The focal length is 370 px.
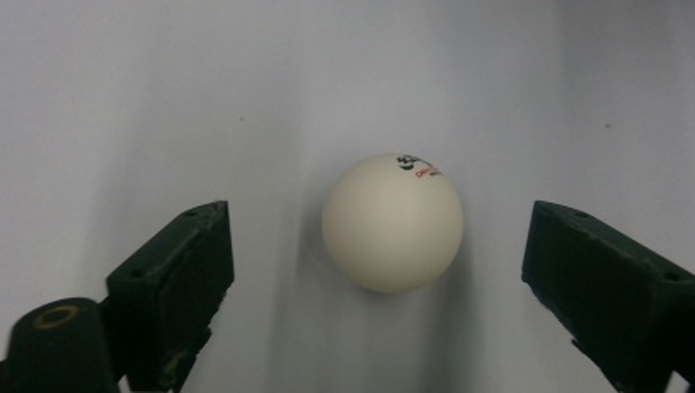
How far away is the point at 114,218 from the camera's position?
0.443 feet

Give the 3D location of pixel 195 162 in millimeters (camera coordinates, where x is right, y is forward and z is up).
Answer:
(-58, 139, 13)

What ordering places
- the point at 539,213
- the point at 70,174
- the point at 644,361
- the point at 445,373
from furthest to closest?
1. the point at 70,174
2. the point at 445,373
3. the point at 539,213
4. the point at 644,361

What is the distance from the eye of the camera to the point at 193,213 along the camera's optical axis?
8.8 cm

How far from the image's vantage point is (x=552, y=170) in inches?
5.21

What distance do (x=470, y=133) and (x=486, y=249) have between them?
0.043 meters

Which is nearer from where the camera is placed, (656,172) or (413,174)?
(413,174)

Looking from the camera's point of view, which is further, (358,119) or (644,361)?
(358,119)

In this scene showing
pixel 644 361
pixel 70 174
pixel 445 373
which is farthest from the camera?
pixel 70 174

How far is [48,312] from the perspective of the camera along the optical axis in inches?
2.38

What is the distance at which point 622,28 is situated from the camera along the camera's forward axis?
146 mm

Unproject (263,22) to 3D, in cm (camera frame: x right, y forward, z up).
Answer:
(-3.5, 15.4, 7.3)

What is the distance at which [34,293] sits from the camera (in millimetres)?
129

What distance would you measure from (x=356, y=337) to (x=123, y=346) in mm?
74

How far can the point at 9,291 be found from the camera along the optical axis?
0.427ft

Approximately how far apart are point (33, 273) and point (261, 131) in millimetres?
97

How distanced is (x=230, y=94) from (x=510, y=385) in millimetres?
143

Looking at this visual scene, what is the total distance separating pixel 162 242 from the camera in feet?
0.240

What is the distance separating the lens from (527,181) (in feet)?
0.433

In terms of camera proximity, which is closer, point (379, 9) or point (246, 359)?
point (246, 359)

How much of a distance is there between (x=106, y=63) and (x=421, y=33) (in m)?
0.131

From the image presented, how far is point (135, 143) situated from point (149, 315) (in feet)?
0.337

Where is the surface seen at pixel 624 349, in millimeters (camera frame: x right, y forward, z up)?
(51, 68, -28)
